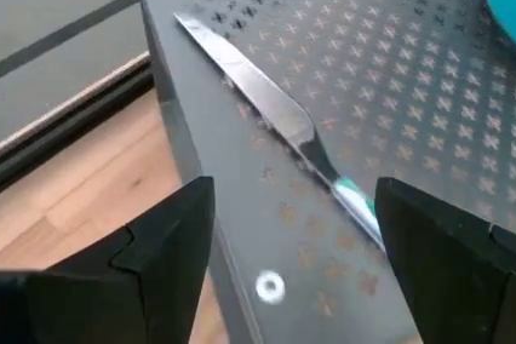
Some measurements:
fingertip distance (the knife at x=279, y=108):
6cm
